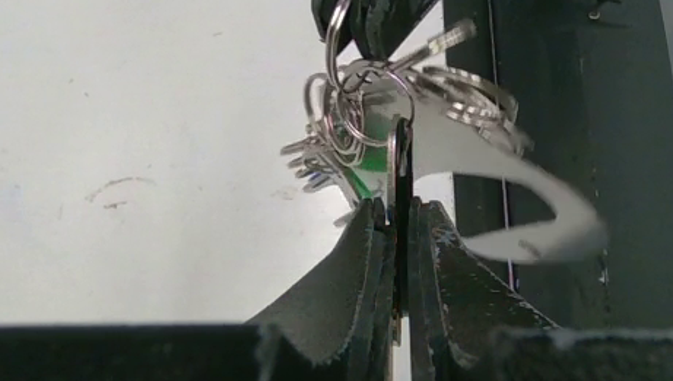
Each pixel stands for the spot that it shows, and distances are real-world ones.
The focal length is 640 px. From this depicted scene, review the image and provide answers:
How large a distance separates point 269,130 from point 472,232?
6.20 inches

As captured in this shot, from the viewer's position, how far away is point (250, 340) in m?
0.04

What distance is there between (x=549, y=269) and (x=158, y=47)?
0.32 m

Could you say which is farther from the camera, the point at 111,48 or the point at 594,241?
the point at 111,48

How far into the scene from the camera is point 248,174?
0.45 metres

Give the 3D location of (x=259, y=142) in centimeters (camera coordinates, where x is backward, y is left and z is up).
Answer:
(-45.1, 5.2, 3.4)

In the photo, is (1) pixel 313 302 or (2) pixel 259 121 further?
(2) pixel 259 121

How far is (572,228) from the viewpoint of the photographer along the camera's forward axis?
41.9 centimetres

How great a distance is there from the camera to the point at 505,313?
8.0 cm

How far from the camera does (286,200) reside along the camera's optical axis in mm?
440

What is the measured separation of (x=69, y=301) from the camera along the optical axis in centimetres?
43.8

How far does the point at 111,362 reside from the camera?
0.115ft

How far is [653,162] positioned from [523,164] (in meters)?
0.09

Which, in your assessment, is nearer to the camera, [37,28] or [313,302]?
[313,302]

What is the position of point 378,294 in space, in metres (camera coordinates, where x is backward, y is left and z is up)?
(-0.091, -0.006, -0.015)

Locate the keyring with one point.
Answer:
(352, 111)

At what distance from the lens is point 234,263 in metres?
0.43

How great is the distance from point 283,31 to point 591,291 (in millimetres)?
284
